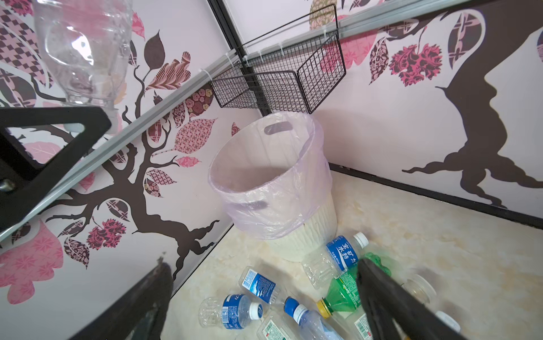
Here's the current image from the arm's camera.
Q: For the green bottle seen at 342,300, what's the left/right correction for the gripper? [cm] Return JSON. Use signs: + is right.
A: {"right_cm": 15.9}
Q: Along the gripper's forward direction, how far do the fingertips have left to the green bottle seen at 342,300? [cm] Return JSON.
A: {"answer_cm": 15.6}
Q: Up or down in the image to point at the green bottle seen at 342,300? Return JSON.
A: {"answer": "down"}
